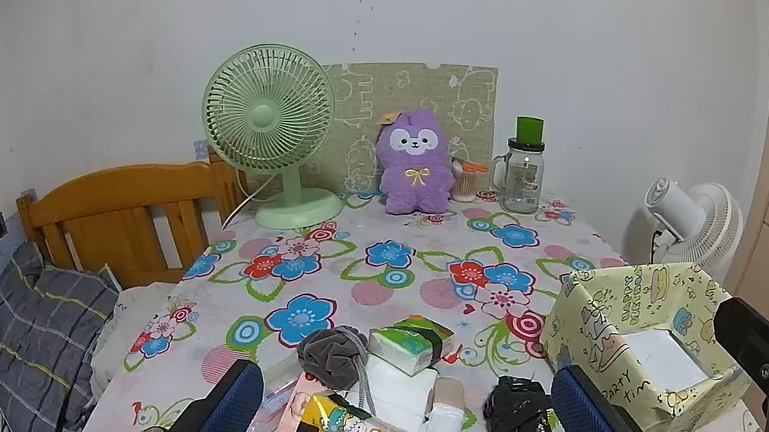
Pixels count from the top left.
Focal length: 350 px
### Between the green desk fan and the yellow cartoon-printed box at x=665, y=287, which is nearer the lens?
yellow cartoon-printed box

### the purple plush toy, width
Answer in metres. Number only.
0.125

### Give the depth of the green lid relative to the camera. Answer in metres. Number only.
0.583

